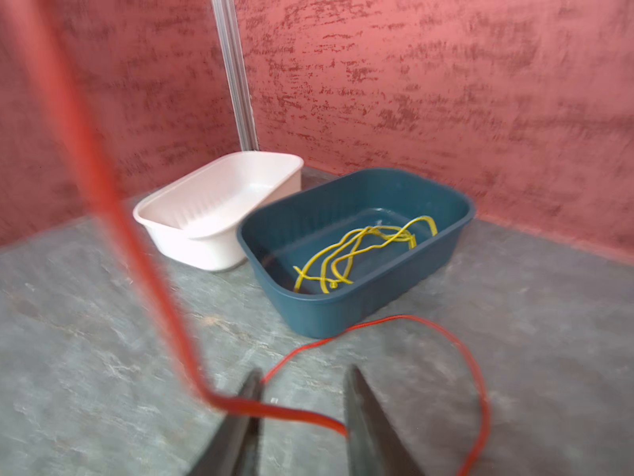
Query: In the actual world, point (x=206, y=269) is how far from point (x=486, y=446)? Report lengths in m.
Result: 0.299 metres
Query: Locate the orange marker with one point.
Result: not in frame
